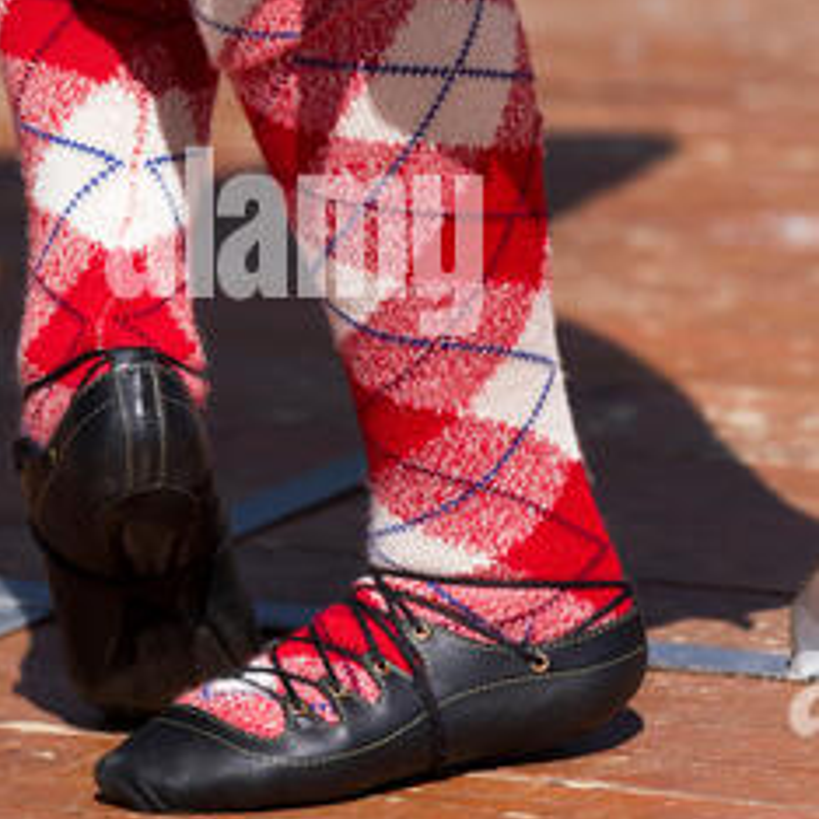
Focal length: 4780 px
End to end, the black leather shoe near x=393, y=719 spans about 0.2 metres.
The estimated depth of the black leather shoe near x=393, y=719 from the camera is 1.9 metres.
